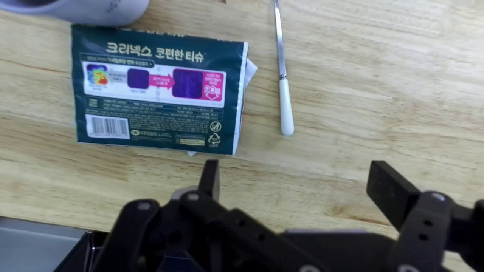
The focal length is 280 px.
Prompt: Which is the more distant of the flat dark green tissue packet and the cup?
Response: The flat dark green tissue packet

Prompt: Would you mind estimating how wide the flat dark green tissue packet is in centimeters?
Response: 10.9 cm

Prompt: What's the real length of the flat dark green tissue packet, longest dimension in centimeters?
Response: 16.0 cm

